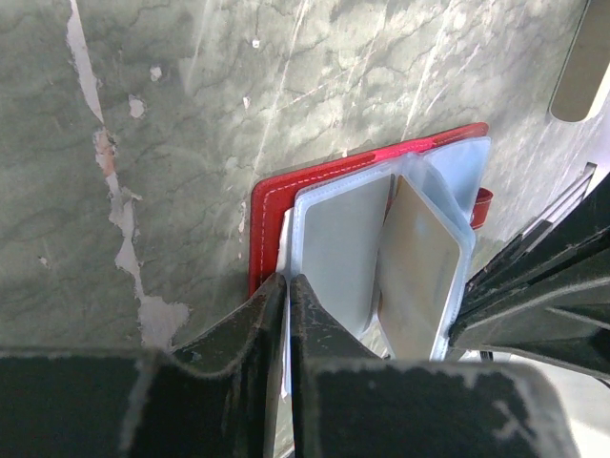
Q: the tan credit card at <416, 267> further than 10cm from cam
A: yes
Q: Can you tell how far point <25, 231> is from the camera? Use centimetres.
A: 8.6
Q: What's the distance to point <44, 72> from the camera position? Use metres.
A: 0.077
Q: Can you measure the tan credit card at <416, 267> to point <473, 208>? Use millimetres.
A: 89
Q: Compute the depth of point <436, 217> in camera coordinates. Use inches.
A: 6.0
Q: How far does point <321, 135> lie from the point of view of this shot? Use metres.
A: 0.140
